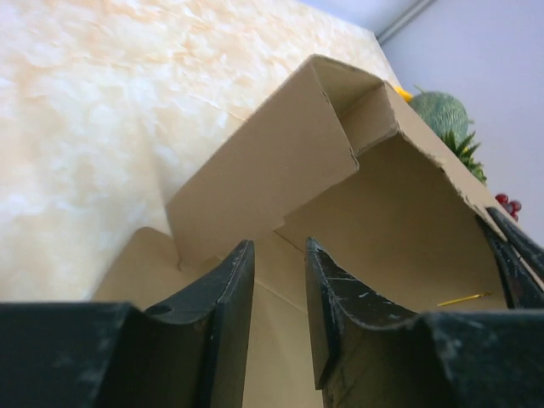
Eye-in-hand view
How far is point 76,42 from where the picture was taken? about 0.283 m
Checking: how far is point 37,257 from my camera right now? about 0.207 m
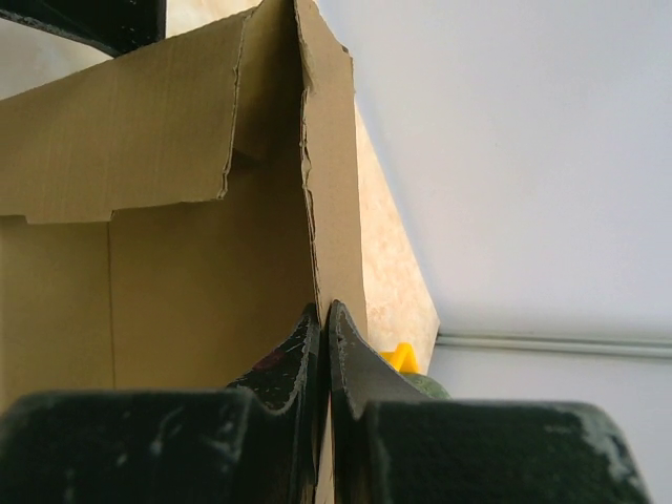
How far is point 384,330 from where the picture was taken? about 0.609 m
Checking: how far is point 162,316 from my camera right now? about 0.232 m
